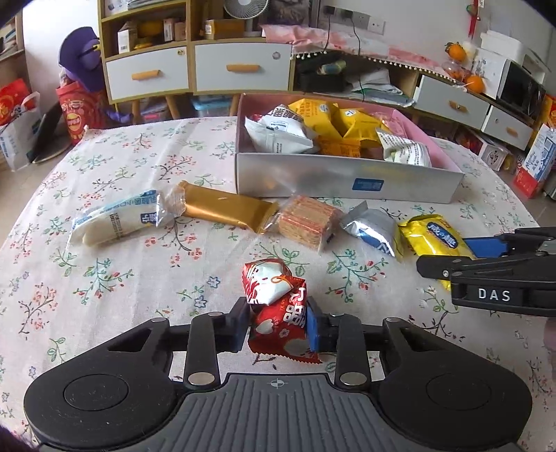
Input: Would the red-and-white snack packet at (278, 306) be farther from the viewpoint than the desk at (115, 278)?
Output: no
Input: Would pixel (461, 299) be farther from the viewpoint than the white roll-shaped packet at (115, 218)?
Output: no
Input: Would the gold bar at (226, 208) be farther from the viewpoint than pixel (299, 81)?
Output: no
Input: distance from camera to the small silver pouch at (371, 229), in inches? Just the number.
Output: 7.7
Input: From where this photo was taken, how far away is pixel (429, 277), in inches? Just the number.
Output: 6.9
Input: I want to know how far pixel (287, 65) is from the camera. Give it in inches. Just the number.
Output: 32.0
